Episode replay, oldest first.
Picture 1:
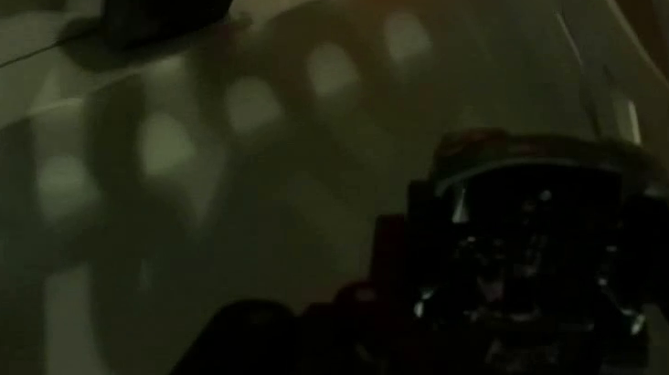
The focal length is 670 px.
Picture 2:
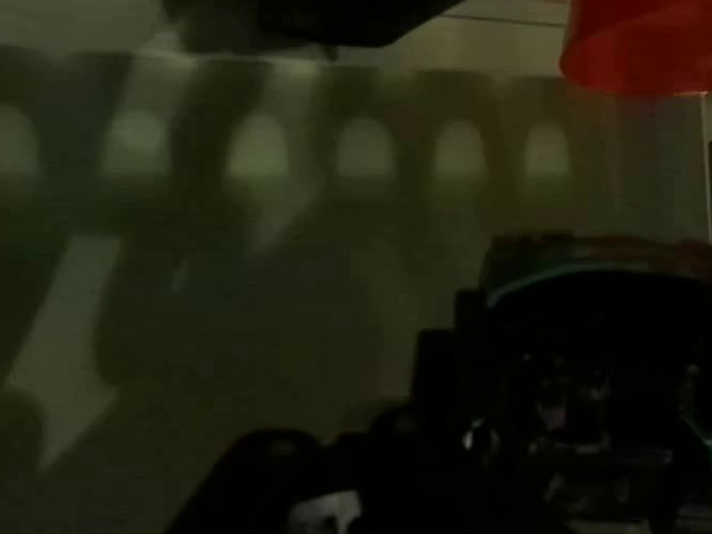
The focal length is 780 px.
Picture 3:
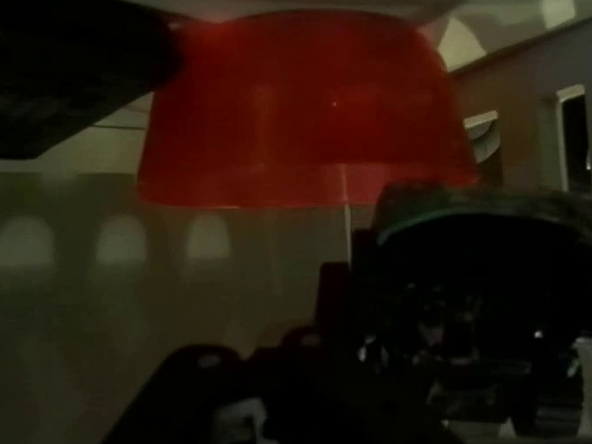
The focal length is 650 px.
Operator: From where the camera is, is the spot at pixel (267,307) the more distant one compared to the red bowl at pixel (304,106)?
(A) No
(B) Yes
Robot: (B)
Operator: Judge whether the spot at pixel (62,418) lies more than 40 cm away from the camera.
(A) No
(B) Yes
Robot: (A)
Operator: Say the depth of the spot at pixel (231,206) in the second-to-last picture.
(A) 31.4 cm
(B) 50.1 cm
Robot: (A)
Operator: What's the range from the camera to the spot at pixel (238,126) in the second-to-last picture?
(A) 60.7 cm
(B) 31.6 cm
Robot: (B)
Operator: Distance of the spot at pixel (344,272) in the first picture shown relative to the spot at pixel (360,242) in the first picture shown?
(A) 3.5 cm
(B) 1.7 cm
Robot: (B)
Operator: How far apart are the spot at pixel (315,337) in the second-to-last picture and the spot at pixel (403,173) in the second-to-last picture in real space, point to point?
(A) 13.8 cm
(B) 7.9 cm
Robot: (B)
